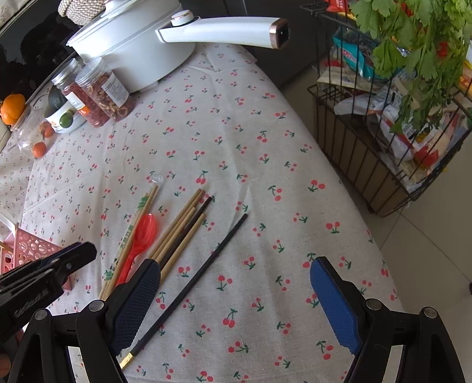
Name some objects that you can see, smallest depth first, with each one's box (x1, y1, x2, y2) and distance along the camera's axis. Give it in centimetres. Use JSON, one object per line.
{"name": "wooden chopstick", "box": [160, 213, 206, 285], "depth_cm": 20.6}
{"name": "black chopstick", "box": [159, 197, 213, 270], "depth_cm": 22.0}
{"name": "wooden chopstick", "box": [148, 189, 204, 259], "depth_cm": 22.2}
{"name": "wooden chopstick", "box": [155, 207, 196, 263], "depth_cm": 22.3}
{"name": "red plastic spoon", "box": [116, 214, 157, 285], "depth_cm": 22.8}
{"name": "wooden chopstick", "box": [101, 185, 158, 300], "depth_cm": 24.7}
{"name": "clear plastic jar", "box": [75, 57, 136, 122], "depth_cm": 26.4}
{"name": "white cooking pot", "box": [67, 0, 289, 92], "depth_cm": 26.6}
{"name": "black wire basket", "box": [301, 0, 472, 217], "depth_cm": 29.9}
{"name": "clear plastic jar", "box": [51, 58, 109, 127], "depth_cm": 33.5}

